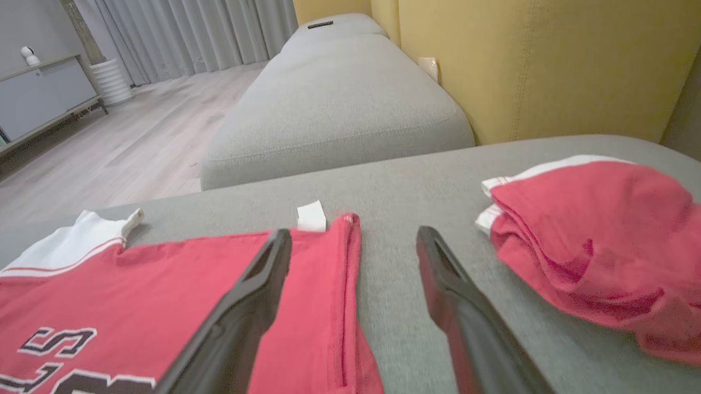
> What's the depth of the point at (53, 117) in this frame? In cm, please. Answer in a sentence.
The distance between the lens and the point at (53, 117) is 210.8 centimetres.
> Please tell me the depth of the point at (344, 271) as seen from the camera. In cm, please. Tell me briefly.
The depth of the point at (344, 271) is 22.7 centimetres.
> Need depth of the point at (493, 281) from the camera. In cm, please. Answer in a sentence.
The point at (493, 281) appears at a camera distance of 21.6 centimetres.
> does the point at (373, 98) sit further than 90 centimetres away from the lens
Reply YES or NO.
NO
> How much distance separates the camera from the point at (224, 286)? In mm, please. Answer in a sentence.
Relative to the camera, the point at (224, 286) sits at a depth of 242 millimetres.
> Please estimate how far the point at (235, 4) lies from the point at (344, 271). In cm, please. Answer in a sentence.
In the real scene, the point at (235, 4) and the point at (344, 271) are separated by 374.9 centimetres, point to point.
